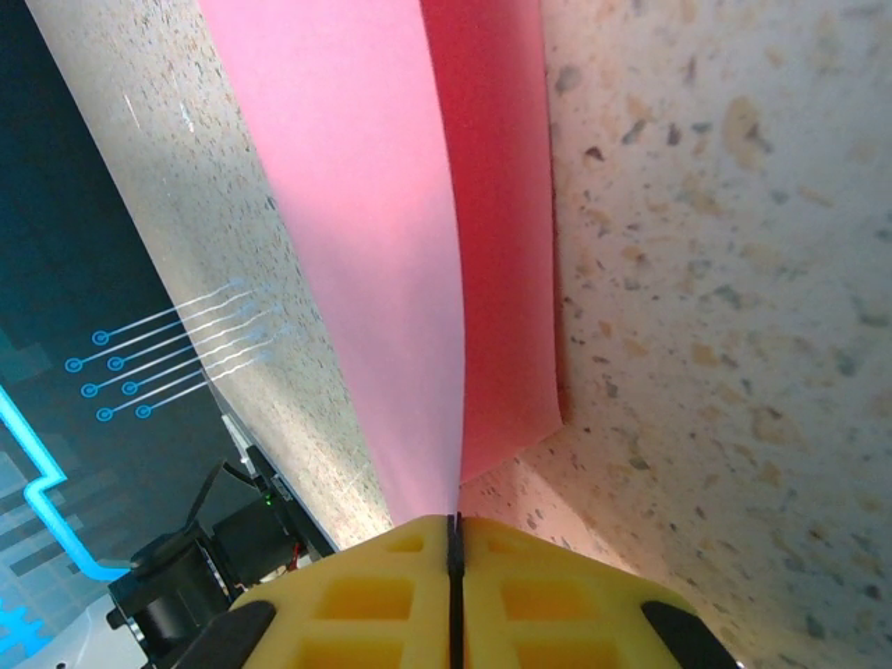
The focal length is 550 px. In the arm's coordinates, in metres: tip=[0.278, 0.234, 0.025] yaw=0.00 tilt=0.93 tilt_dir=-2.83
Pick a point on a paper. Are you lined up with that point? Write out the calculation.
Paper: at (339, 94)
Spot straight below the gripper: (538, 482)
Error right in the picture ≈ -0.048 m
Error up in the picture ≈ 0.059 m
Picture right, in the arm's axes = (cos(yaw), sin(yaw)) = (cos(0.00), sin(0.00)) = (1.000, 0.000)
Picture up, in the arm's axes = (-sin(yaw), cos(yaw)) = (0.000, 1.000)
Move = error right × picture right + error up × picture up = -0.048 × (1.000, 0.000) + 0.059 × (0.000, 1.000) = (-0.048, 0.059) m
New position = tip + move = (0.278, 0.234) + (-0.048, 0.059) = (0.230, 0.293) m
Length of the move = √((-0.048)² + 0.059²) = 0.076 m
Lined up (within 0.02 m)? 0.076 ≥ 0.02, so no
